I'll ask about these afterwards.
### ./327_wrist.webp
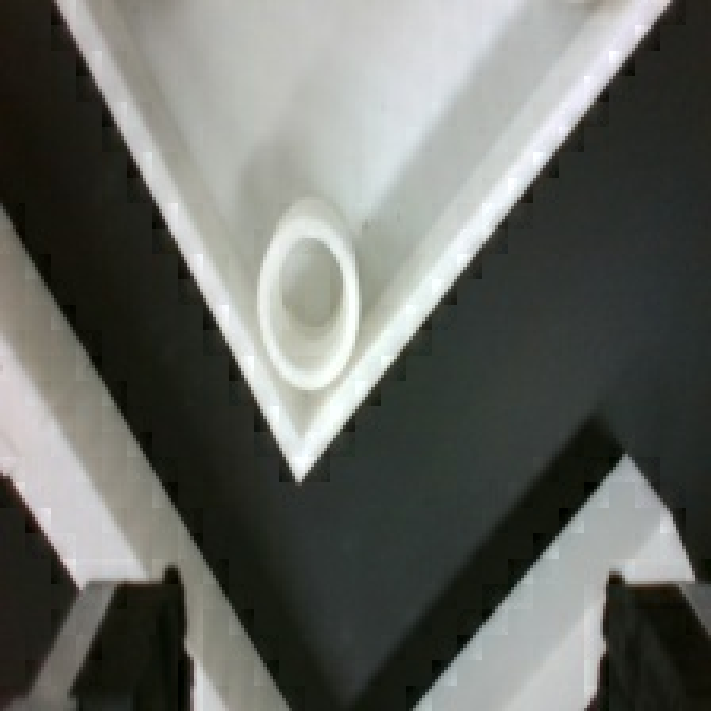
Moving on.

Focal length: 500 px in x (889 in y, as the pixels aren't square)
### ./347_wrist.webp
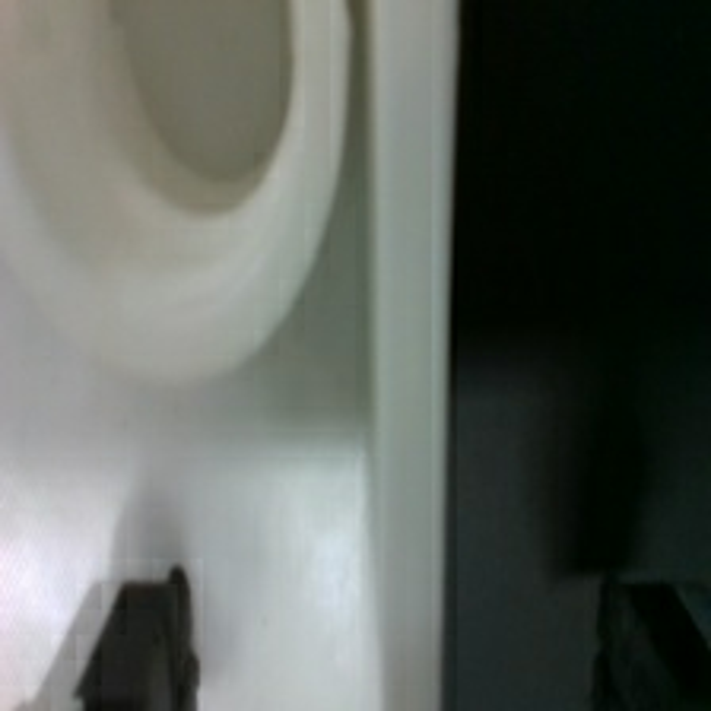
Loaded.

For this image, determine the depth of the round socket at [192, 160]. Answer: 7.7 centimeters.
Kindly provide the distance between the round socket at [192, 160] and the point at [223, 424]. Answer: 2.5 centimeters.
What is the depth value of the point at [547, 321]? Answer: 8.6 centimeters.
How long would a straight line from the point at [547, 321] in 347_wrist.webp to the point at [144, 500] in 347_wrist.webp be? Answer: 7.2 centimeters.
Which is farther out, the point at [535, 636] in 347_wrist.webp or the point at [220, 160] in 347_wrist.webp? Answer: The point at [535, 636] in 347_wrist.webp.
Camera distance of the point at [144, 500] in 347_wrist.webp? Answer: 8.8 centimeters.
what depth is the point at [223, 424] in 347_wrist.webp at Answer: 8.5 centimeters.
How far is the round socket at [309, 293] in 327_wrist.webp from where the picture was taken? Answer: 18.5 centimeters.
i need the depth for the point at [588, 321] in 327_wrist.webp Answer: 19.3 centimeters.
